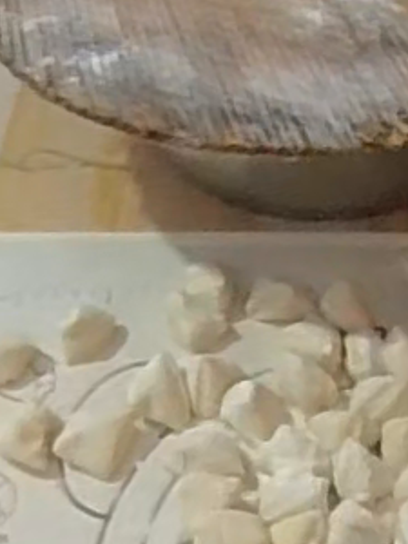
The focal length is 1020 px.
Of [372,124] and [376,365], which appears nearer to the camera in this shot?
[372,124]

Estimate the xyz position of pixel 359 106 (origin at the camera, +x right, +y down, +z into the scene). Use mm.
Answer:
(68, -73, 440)

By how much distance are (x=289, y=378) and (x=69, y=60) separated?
0.180 m

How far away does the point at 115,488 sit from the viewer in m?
0.467

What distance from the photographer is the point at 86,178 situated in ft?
2.002

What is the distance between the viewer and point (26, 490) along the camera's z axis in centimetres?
46.9

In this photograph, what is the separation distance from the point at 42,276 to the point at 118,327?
0.058 metres

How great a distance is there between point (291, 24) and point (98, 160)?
178 millimetres

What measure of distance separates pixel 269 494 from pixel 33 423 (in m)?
0.111

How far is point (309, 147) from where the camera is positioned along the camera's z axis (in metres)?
0.426

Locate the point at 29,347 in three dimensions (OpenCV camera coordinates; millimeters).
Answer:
(-86, 37, 513)

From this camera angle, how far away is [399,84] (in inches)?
17.63

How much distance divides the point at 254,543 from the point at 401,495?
0.227 ft

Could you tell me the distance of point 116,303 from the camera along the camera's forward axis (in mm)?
542

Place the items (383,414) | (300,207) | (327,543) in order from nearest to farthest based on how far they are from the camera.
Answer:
1. (327,543)
2. (383,414)
3. (300,207)

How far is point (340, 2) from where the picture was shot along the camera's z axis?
0.495m

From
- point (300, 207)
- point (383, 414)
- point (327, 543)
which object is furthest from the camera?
point (300, 207)

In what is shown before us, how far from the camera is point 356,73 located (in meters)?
0.456

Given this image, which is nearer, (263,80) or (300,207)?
(263,80)

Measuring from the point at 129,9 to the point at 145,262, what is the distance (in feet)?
0.452

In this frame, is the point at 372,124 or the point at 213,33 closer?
the point at 372,124

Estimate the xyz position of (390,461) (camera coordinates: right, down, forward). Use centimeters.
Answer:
(8.3, 8.4, 46.1)

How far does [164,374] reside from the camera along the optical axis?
481 mm
